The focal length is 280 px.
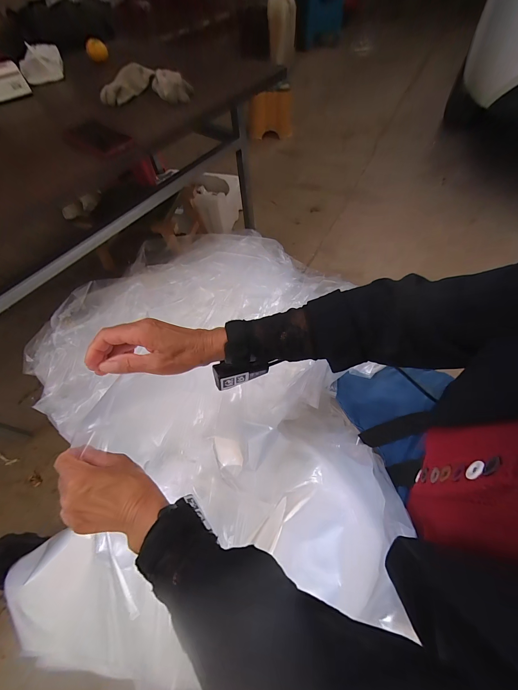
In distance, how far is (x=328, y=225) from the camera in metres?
1.324

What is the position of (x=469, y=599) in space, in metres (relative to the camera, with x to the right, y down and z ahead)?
(0.130, 0.158, 0.168)

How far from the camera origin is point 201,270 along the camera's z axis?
70.6cm

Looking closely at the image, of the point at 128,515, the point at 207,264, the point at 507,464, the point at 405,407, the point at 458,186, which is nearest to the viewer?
the point at 507,464

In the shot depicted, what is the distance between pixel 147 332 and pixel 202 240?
62.2 centimetres

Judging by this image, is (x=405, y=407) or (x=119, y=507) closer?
(x=119, y=507)

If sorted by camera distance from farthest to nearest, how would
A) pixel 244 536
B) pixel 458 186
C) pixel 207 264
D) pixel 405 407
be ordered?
pixel 458 186
pixel 207 264
pixel 405 407
pixel 244 536

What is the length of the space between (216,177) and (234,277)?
2.893 ft

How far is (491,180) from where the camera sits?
1.124m

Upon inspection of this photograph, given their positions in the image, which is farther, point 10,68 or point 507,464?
point 10,68

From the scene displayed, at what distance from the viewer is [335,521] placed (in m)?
0.395

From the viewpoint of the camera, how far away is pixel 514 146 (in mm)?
1019

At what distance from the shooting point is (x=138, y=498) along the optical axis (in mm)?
277

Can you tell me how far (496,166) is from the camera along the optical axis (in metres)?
1.102

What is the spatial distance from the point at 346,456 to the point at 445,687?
34.1 centimetres

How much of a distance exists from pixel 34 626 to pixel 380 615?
1.998ft

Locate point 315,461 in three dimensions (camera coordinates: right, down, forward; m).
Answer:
(0.102, 0.215, 0.503)

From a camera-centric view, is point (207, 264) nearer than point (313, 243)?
Yes

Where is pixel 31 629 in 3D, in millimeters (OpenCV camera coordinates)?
(-410, 512, 496)

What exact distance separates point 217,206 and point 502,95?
1.091 metres

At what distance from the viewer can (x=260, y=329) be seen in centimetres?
32.0

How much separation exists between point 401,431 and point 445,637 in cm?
28.6

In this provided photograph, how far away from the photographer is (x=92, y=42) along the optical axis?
35.20 inches
